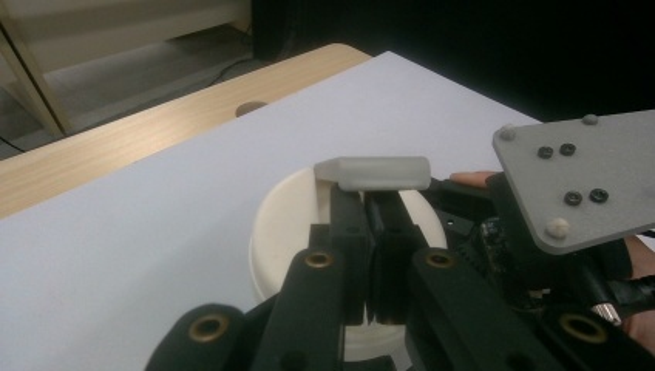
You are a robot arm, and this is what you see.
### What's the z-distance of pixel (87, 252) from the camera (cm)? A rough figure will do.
Roughly 24cm.

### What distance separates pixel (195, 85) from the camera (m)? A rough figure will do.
Depth: 1.62m.

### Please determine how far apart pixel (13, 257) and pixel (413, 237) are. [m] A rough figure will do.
It comes to 0.29m.

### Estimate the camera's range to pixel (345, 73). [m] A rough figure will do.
0.47m or so.

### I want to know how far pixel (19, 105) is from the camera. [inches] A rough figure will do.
Its depth is about 54in.

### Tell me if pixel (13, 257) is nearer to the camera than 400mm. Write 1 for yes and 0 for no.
1

